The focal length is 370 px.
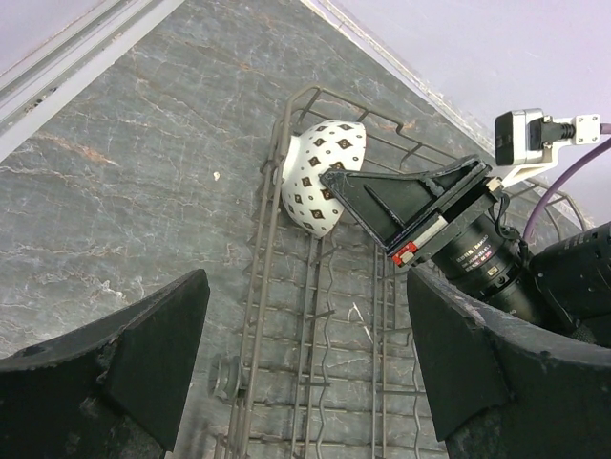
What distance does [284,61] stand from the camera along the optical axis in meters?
0.489

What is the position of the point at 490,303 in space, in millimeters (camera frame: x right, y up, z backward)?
(138, -58, -285)

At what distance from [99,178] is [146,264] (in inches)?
3.56

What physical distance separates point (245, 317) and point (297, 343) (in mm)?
59

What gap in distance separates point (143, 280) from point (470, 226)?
274 mm

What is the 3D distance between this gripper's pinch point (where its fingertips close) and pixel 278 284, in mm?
235

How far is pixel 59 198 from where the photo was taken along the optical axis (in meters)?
0.316

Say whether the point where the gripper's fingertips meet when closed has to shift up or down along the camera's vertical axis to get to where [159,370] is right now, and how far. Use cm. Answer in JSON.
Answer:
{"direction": "down", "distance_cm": 2.0}

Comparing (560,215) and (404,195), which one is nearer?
(404,195)

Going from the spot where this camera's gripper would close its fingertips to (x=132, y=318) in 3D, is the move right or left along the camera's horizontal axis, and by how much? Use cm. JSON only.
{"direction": "left", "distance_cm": 4.3}

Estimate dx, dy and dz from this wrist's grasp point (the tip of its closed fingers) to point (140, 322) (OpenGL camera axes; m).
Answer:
(-0.040, -0.004, 0.057)

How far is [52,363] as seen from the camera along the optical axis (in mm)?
63

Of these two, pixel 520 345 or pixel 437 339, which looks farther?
pixel 437 339

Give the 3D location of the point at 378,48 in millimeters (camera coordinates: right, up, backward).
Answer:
(103, 276, -567)

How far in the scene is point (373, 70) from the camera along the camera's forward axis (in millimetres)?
564

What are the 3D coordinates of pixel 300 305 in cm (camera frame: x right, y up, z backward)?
(-1.1, -7.9, -38.3)

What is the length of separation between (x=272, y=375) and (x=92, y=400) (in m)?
0.294

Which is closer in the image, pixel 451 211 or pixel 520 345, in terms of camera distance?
pixel 520 345

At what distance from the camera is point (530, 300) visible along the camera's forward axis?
0.275 meters

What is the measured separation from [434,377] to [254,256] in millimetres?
272

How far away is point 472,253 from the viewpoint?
27.9 cm

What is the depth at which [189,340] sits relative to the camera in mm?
126

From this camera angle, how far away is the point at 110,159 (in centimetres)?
34.6

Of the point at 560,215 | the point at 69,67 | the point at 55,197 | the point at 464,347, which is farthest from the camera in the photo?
the point at 560,215

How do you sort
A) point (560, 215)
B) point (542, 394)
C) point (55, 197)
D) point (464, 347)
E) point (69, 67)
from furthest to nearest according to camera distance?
point (560, 215) > point (69, 67) > point (55, 197) > point (464, 347) > point (542, 394)

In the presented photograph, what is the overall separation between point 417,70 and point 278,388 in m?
0.498

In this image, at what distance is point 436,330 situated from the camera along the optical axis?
4.45 inches
